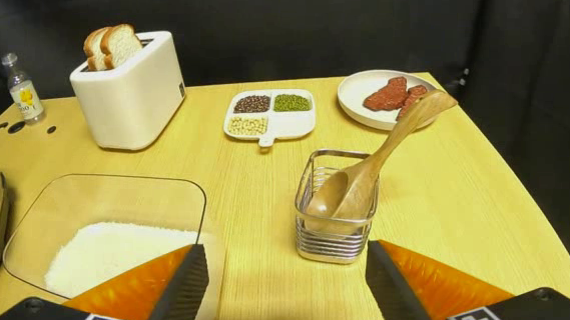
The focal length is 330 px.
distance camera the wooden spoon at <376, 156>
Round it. 29 centimetres
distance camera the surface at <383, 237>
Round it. 35 centimetres
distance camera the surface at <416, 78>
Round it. 60 centimetres
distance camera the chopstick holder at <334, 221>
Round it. 27 centimetres
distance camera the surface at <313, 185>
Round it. 33 centimetres
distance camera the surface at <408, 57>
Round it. 81 centimetres
